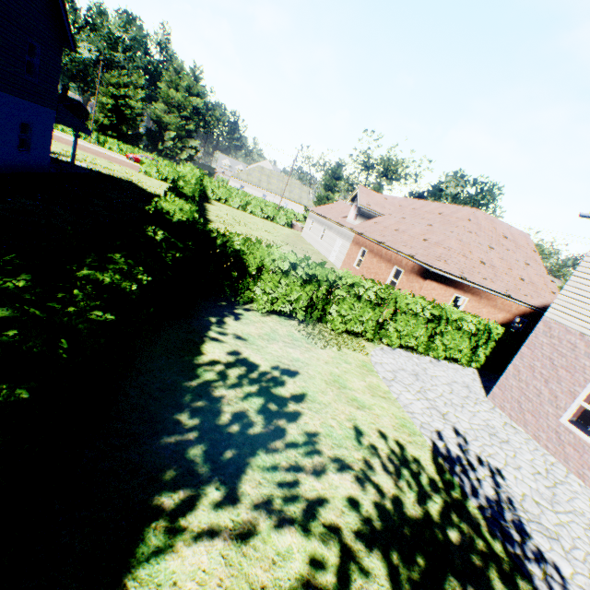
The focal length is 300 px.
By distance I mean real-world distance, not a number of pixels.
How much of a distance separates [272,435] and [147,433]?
210 centimetres

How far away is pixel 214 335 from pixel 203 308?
151 centimetres

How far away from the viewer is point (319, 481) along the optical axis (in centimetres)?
486

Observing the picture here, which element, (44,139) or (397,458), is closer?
(397,458)

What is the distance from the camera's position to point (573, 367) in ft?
28.9

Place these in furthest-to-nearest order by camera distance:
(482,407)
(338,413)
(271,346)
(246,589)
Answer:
(482,407) → (271,346) → (338,413) → (246,589)

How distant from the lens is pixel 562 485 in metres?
7.46

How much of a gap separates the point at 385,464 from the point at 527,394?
7.06 m

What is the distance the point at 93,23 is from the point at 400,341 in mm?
91571

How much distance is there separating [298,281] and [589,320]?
8.84 metres

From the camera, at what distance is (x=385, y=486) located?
208 inches

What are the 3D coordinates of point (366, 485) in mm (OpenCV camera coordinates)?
(1248, 3325, 5152)

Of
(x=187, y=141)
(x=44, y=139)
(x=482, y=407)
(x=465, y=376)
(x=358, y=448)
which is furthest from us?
(x=187, y=141)

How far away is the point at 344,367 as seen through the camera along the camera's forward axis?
894 cm

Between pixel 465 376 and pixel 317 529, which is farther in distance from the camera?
pixel 465 376

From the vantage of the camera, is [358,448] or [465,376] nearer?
[358,448]

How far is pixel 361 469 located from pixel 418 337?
772 cm

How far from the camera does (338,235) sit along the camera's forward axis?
27.5m

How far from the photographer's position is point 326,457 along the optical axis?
5391 millimetres

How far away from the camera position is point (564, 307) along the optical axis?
9422 mm

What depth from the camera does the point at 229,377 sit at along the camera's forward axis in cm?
645

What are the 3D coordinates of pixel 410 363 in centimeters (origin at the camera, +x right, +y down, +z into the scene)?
(442, 262, 1126)

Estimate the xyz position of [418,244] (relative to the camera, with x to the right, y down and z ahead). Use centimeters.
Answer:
(742, -303, 1778)
